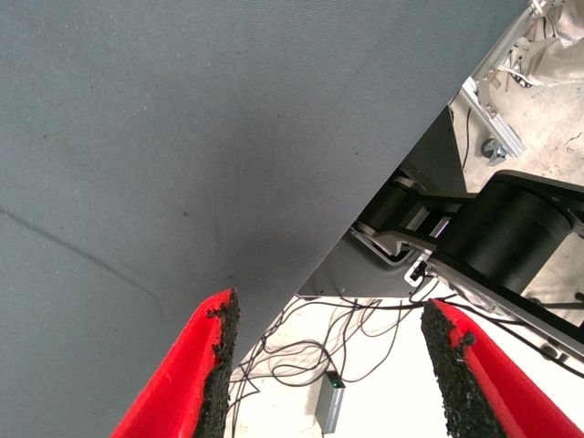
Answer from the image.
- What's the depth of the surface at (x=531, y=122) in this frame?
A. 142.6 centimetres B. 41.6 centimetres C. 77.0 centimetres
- A
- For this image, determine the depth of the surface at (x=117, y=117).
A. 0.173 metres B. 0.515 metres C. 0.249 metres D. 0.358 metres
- A
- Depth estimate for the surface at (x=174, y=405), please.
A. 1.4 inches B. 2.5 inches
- B
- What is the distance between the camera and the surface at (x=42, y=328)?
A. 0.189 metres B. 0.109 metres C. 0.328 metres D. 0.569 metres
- A
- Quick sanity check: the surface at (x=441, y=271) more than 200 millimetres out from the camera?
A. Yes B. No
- A
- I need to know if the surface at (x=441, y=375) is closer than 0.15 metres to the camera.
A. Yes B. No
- A
